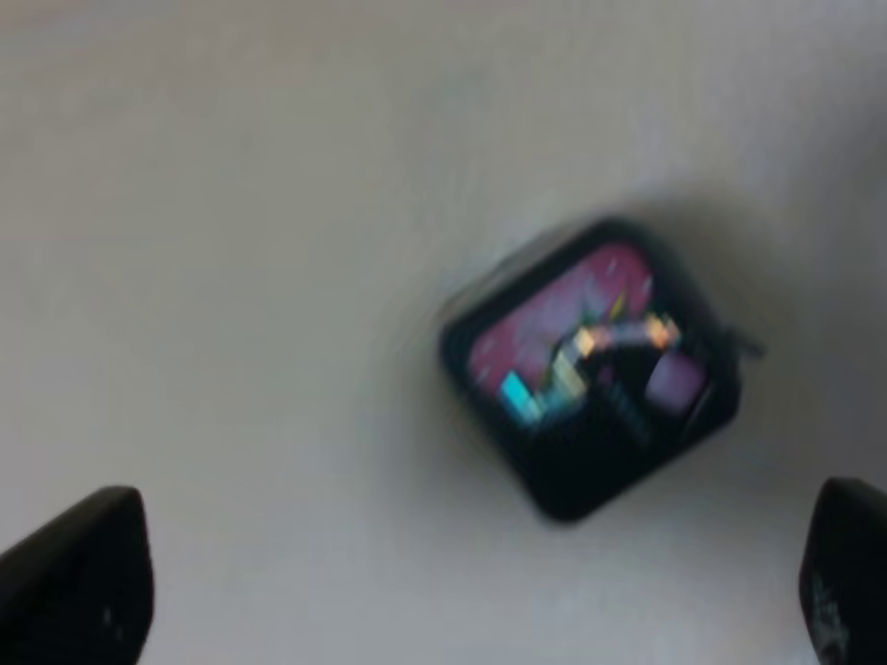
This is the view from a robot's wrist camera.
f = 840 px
**The pack — how wide is it in reality in m? A rough figure will do. Number only.**
0.04

**Tell me how far into the scene the pack sits, measured from the camera. Answer in m. A rough figure will do. Number only.**
0.15

